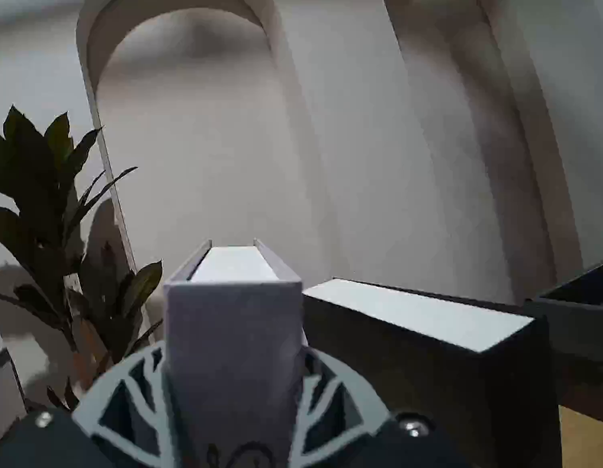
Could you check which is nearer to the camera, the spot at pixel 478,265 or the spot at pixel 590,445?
The closer one is the spot at pixel 590,445.
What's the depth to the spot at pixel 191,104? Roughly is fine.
Roughly 156 cm from the viewpoint.
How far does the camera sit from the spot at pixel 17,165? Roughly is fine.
Roughly 91 cm from the viewpoint.
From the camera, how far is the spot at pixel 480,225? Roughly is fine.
Around 201 cm.
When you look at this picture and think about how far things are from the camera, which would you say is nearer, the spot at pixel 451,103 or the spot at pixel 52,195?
The spot at pixel 52,195 sits closer.
